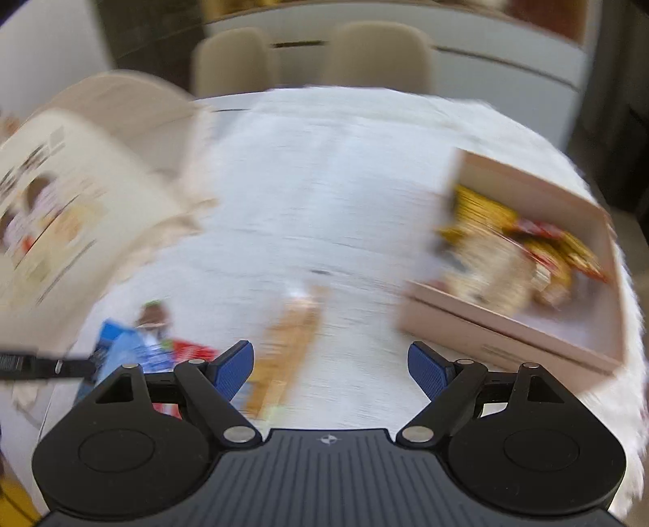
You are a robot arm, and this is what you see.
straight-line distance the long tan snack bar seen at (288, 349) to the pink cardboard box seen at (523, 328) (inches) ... 7.0
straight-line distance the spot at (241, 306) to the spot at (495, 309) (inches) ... 9.0
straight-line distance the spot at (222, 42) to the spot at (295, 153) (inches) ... 42.7
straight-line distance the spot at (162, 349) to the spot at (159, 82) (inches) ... 21.6
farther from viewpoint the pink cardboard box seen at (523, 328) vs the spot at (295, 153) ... spot at (295, 153)
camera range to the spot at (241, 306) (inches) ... 10.9
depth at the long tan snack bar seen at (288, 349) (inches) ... 9.4
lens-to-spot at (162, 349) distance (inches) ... 9.9
